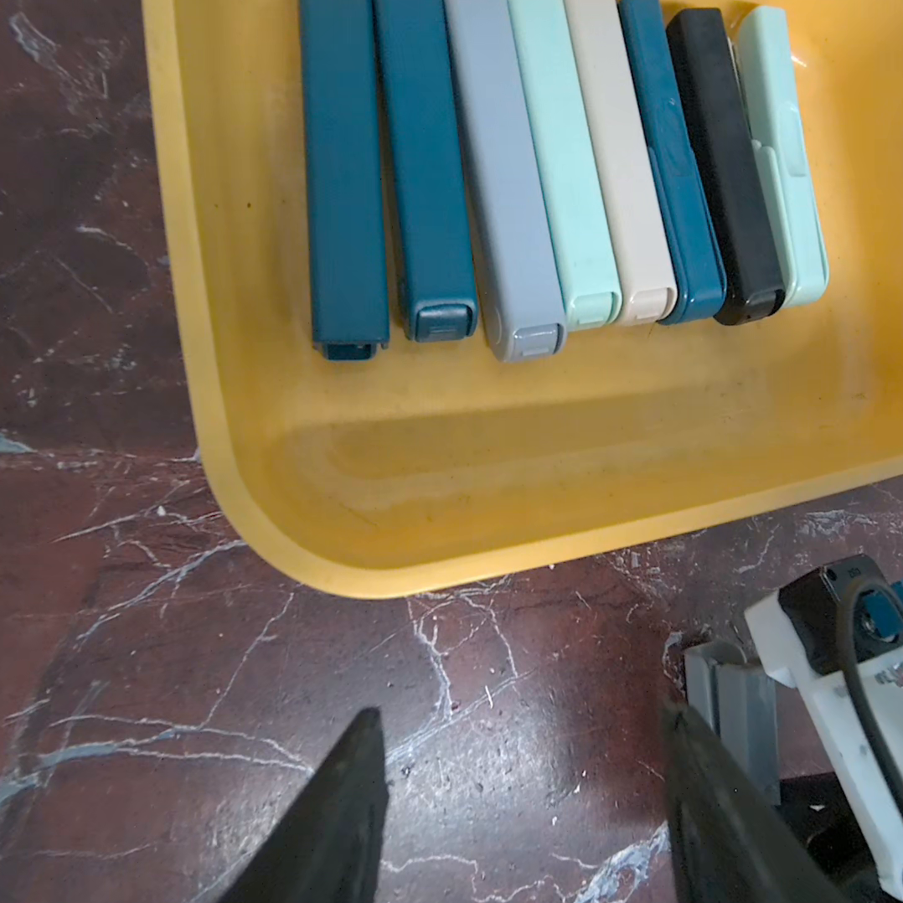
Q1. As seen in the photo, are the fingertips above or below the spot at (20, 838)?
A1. Above.

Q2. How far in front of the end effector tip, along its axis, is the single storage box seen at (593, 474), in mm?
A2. 160 millimetres.

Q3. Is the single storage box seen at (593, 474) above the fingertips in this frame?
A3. Yes.

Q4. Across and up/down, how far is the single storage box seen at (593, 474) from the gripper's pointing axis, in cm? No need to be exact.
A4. Right: 3 centimetres; down: 6 centimetres.

